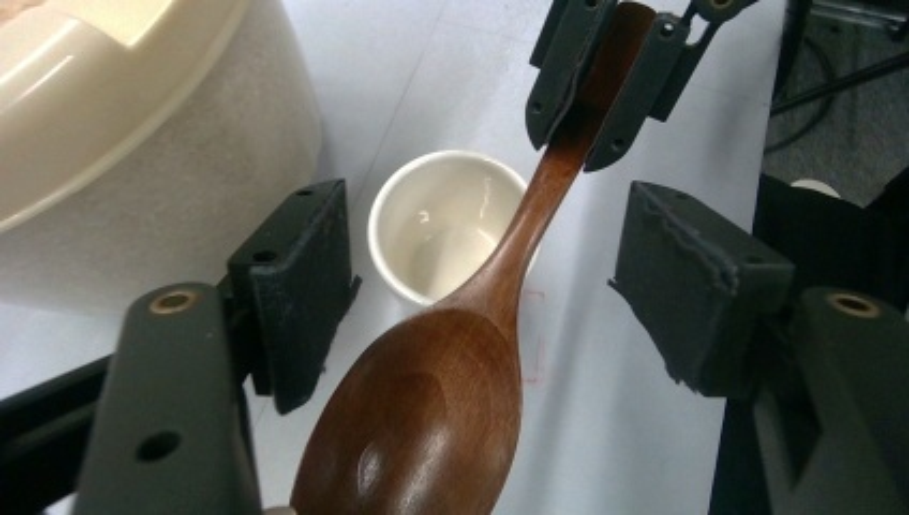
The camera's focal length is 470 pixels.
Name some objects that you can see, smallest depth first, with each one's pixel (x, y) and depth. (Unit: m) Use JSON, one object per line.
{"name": "beige plastic container", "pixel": [142, 142], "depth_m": 0.127}
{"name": "white cup", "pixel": [440, 215], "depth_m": 0.221}

